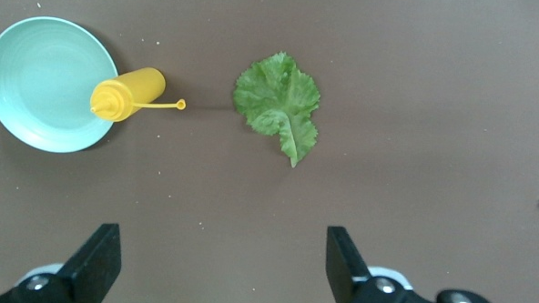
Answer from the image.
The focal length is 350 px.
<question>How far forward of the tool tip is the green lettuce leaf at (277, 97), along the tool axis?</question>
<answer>35.7 cm.</answer>
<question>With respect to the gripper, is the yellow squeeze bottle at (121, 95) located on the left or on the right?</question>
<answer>Left.</answer>
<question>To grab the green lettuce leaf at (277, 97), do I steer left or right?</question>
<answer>Right.</answer>
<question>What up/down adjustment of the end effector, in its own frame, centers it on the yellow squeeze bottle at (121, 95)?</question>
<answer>Up by 4.6 cm.</answer>
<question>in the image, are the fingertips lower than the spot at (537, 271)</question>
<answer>No.</answer>
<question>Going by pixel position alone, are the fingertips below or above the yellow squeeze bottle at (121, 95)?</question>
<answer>Below.</answer>
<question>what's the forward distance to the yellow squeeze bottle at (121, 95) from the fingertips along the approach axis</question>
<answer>22.0 cm.</answer>
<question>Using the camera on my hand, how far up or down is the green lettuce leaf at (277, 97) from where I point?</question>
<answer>Up by 3.1 cm.</answer>
